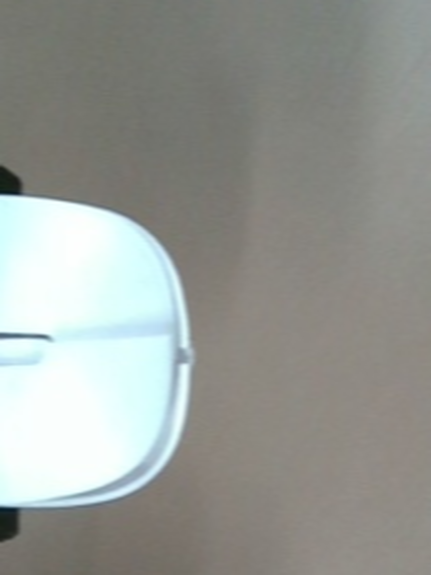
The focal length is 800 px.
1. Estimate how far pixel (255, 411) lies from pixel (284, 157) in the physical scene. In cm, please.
8.6 cm.
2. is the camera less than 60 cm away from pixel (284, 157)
Yes.
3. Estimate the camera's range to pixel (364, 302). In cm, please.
26.2 cm.
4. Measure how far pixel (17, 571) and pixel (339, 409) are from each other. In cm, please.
12.2 cm.
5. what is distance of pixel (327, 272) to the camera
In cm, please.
26.6 cm.
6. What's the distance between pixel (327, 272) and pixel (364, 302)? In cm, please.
1.6 cm.
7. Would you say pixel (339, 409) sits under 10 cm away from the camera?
No.
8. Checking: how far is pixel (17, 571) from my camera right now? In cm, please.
26.3 cm.
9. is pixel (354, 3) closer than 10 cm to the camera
No.
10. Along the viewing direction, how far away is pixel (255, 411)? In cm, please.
26.1 cm.
